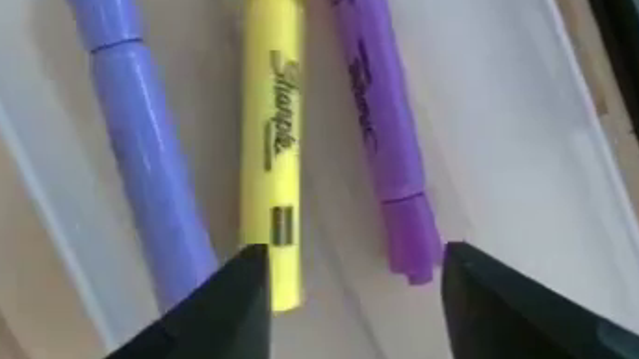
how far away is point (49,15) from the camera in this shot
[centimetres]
17.7 centimetres
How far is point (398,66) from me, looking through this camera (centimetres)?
19.6 centimetres
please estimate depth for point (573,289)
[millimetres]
230 millimetres
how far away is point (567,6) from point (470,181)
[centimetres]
7.8 centimetres
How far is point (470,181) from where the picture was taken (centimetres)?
21.7 centimetres
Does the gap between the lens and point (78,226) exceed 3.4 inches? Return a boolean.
True
